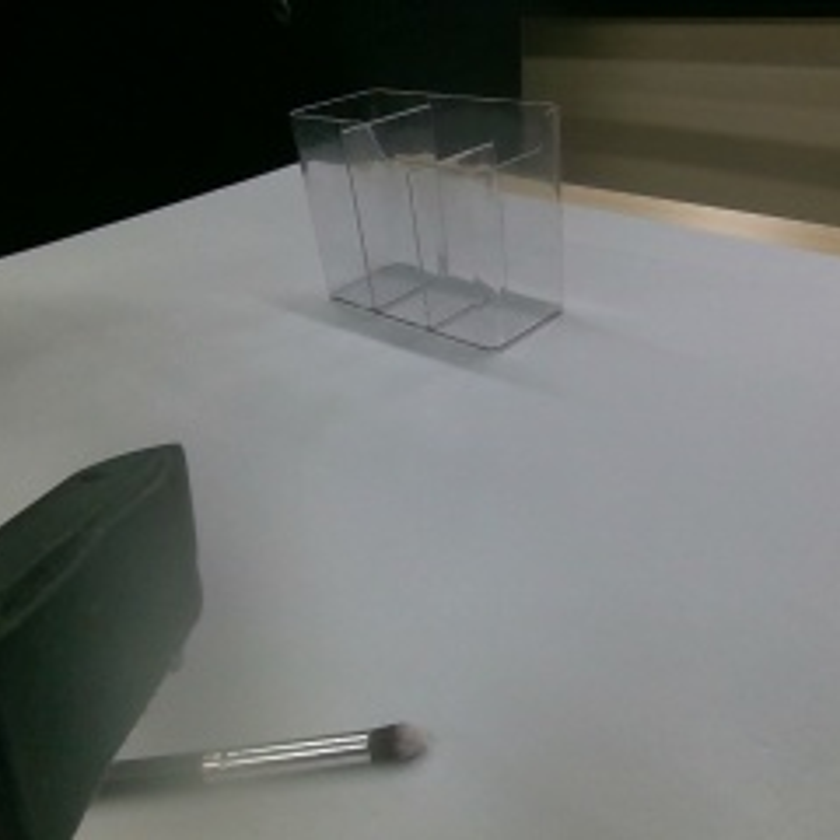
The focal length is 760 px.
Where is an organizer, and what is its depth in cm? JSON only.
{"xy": [428, 166], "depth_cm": 32.7}
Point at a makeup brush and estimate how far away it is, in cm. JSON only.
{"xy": [390, 743], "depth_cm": 18.8}
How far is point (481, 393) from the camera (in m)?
0.331
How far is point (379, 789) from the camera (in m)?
0.181
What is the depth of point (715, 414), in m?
0.303
